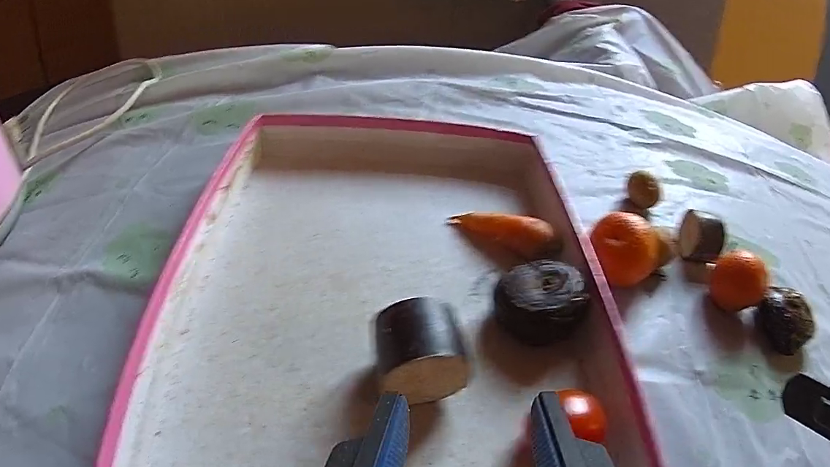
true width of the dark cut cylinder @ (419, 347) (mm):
31
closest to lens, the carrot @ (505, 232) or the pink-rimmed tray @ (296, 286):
pink-rimmed tray
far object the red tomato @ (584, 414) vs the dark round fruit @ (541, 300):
dark round fruit
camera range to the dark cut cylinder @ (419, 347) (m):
0.15
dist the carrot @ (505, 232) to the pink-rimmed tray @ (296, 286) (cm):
11
